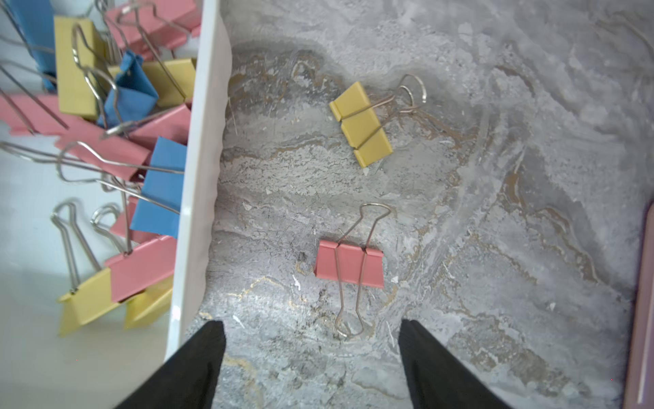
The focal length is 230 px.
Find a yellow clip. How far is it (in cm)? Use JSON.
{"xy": [180, 67], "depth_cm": 14.4}
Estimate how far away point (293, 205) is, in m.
0.18
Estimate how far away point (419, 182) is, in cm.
18.3
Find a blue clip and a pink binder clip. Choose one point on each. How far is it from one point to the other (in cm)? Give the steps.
Blue clip: at (153, 219), depth ~ 13.1 cm
Pink binder clip: at (346, 263), depth ~ 17.1 cm
Offset across the image ~ 12.1 cm
Depth offset = 17.1 - 13.1 = 4.0 cm
Straight-line distance = sqrt(offset across the image**2 + depth offset**2) = sqrt(12.1**2 + 4.0**2) = 12.7 cm
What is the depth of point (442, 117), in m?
0.18
